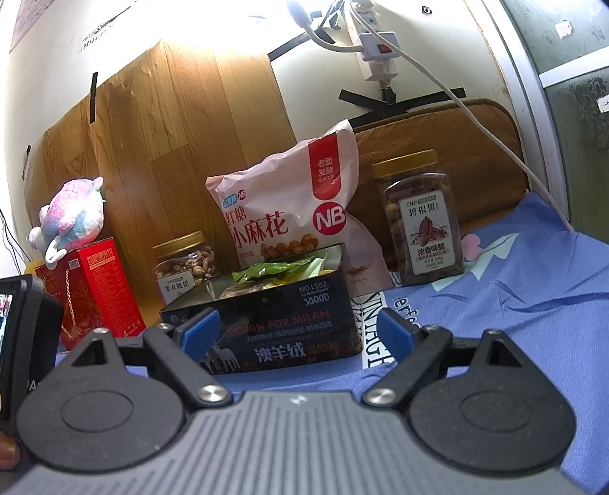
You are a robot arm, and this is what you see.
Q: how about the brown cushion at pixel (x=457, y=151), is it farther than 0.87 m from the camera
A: No
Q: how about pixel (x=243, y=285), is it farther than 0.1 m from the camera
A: Yes
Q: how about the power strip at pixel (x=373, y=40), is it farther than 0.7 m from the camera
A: No
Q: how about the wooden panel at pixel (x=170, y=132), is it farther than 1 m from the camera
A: No
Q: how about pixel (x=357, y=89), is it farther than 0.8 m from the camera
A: No
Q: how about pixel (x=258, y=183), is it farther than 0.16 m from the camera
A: Yes
